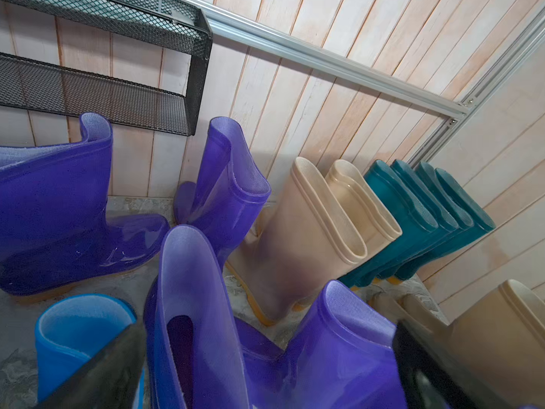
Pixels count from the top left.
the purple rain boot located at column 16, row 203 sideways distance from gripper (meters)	0.240 to the left
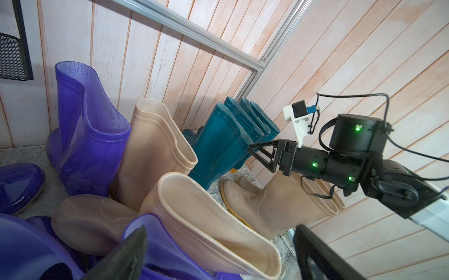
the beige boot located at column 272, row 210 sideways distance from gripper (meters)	0.156 to the right
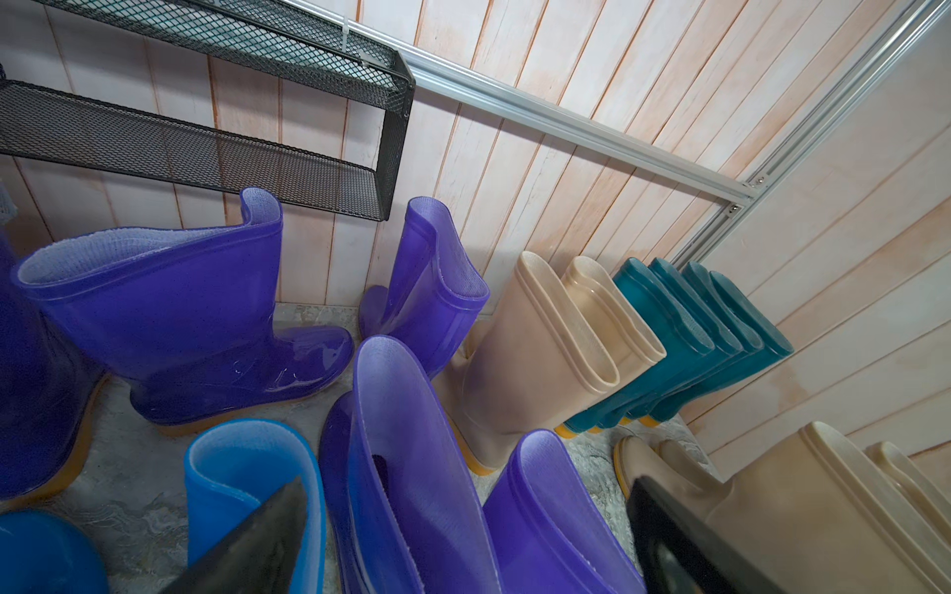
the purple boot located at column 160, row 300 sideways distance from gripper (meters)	0.219 to the left
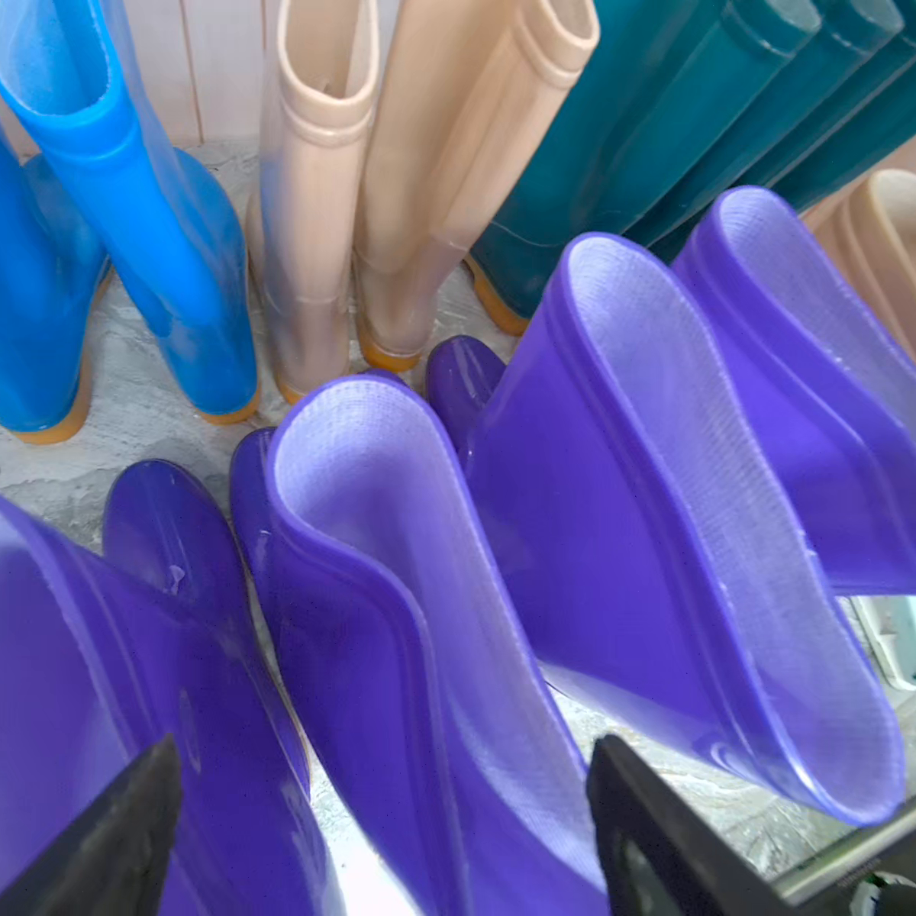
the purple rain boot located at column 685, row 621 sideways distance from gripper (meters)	0.086 to the right
